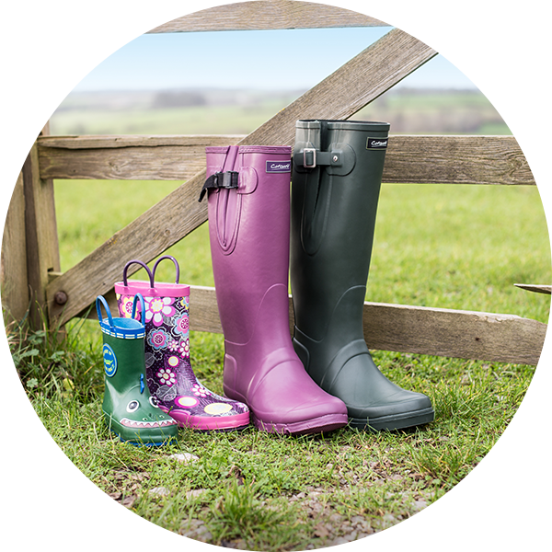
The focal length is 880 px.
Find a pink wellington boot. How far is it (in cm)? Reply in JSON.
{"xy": [260, 292], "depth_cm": 117.3}
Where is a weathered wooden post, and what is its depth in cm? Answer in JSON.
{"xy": [33, 179], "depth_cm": 137.5}
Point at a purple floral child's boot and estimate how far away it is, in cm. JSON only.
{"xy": [176, 354], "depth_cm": 119.7}
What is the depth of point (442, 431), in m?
1.150
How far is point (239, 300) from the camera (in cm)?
118.4
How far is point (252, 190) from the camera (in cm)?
114.7
